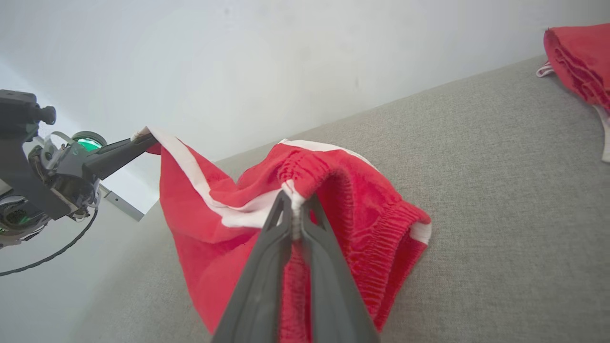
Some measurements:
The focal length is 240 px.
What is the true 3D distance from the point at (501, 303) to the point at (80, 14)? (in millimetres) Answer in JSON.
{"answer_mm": 1008}
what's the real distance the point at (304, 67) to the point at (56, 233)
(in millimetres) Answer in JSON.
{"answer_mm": 1142}
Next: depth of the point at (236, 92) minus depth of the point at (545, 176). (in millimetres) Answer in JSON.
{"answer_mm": 456}
